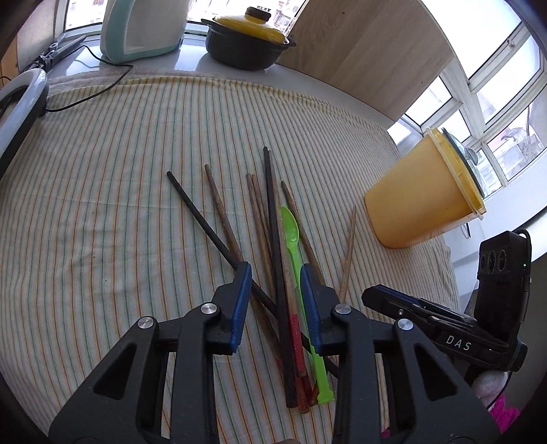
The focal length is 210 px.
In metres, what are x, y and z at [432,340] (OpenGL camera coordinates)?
(0.103, -0.081, -0.088)

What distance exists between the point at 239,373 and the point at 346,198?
229mm

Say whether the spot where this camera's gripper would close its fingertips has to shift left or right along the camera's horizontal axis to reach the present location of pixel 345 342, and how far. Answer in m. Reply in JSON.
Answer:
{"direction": "right", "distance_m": 0.025}

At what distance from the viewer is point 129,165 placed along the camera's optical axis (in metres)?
0.150

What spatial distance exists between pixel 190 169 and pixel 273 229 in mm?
92

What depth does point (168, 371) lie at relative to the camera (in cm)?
9.8

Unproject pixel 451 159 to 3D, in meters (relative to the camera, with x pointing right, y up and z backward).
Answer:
(0.176, 0.056, -0.148)

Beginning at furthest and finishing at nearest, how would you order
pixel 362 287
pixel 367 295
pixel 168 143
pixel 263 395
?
pixel 362 287 → pixel 168 143 → pixel 367 295 → pixel 263 395

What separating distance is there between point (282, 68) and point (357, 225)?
40.6 centimetres

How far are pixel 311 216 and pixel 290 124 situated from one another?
0.481ft

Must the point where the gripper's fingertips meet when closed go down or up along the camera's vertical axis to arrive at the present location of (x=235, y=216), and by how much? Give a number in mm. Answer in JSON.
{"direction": "up", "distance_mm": 34}

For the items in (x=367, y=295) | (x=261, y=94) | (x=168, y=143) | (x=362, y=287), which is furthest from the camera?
(x=261, y=94)

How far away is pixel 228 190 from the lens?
186 millimetres

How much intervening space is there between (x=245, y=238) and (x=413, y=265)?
267 millimetres

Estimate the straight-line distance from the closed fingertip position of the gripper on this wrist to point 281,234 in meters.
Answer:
0.047

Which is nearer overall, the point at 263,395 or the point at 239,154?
the point at 263,395

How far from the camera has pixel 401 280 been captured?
0.788 ft

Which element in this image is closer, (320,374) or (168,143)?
(320,374)

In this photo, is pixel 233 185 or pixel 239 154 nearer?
pixel 233 185

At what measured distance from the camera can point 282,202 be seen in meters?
0.209

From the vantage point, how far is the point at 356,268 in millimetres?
213

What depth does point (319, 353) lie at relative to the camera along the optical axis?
0.211 feet

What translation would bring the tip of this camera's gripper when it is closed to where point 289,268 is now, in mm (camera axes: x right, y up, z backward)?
(12, -7, -31)

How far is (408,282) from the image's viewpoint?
0.247m

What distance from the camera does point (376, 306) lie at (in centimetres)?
14.9

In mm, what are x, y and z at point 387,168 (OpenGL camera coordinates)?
(229, 96, -375)

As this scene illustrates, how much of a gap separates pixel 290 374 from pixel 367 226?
20.2 centimetres
